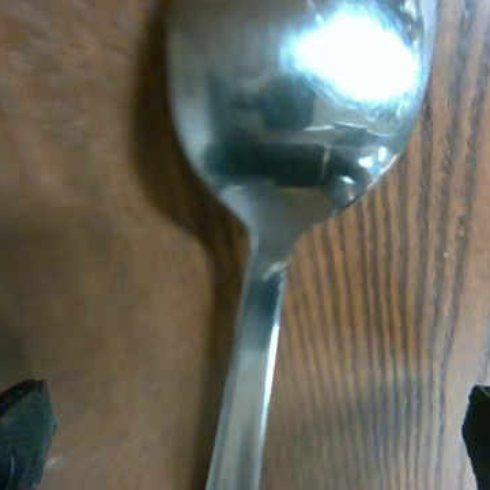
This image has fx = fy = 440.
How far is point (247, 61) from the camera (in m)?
0.073
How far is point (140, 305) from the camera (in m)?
0.099
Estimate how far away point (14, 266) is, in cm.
9.4
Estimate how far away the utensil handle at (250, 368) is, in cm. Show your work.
True span ~ 1.0 cm
Endpoints: (230, 365), (273, 373)
Span in pixels = sqrt((273 - 230)**2 + (373 - 365)**2) = 44 px
Depth = focal length * true span / span in pixels = 440 * 1.0 / 44 = 10.0 cm
